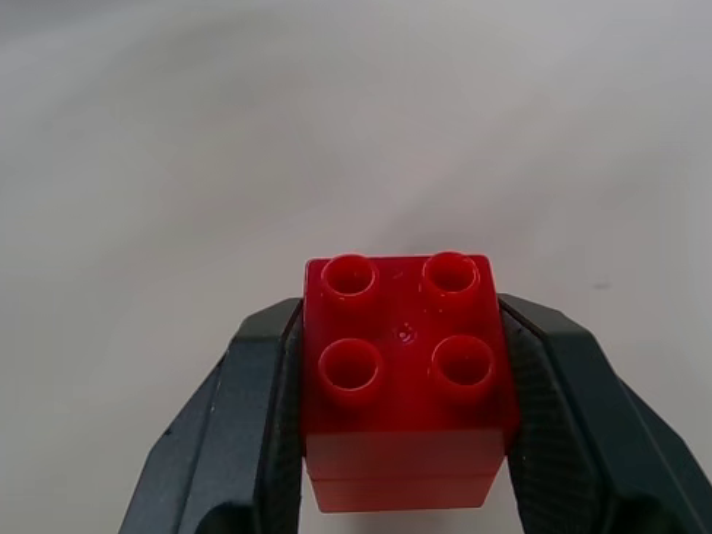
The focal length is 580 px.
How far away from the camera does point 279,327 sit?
79 mm

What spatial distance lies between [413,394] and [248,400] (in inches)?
0.96

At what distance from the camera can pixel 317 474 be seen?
9.0 cm

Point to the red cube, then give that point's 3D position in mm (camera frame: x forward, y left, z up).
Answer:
[406,380], at (81, -7, -16)

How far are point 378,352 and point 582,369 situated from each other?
2.6cm

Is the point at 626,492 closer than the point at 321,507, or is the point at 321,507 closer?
the point at 626,492

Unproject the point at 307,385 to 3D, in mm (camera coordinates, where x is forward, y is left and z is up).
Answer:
(81, 7, -17)

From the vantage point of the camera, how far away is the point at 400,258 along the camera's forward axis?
9.2 centimetres

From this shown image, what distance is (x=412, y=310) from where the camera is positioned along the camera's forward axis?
8.7 cm

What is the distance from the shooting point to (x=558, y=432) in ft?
0.214

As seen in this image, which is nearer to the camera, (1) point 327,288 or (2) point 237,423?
(2) point 237,423

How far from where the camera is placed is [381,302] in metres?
0.088

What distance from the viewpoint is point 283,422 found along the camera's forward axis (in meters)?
0.067

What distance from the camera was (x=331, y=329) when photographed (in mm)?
86

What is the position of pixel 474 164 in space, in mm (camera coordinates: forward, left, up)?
(179, -37, 32)

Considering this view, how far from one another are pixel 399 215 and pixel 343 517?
0.290 ft

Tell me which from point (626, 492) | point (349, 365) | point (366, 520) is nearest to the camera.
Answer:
point (626, 492)
